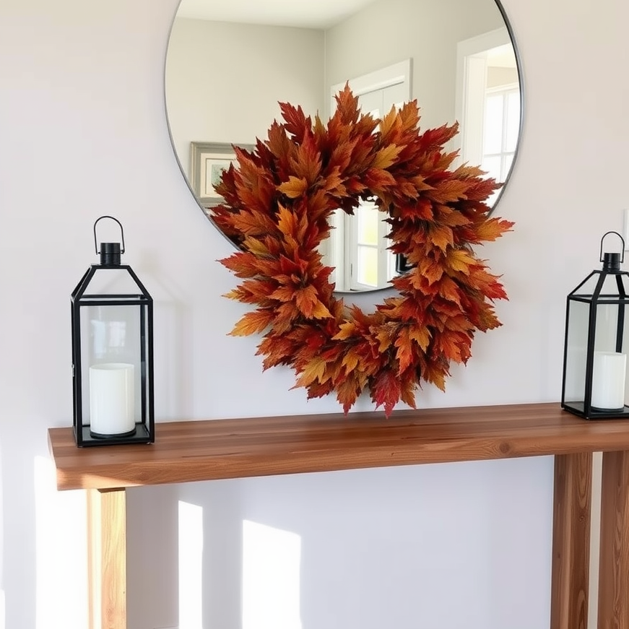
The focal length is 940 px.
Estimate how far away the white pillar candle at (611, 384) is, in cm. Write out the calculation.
Edge pixels: (610, 352), (607, 410)
True span ≈ 14.0 cm
Span in pixels = sqrt((610 - 607)^2 + (410 - 352)^2) = 58 px
Distance from the camera = focal length * true span / span in pixels = 940 * 14.0 / 58 = 226.9 cm
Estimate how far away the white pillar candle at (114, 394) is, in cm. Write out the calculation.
Edge pixels: (112, 362), (112, 436)
True span ≈ 14.7 cm
Span in pixels = 436 - 362 = 74 px
Distance from the camera = focal length * true span / span in pixels = 940 * 14.7 / 74 = 186.7 cm
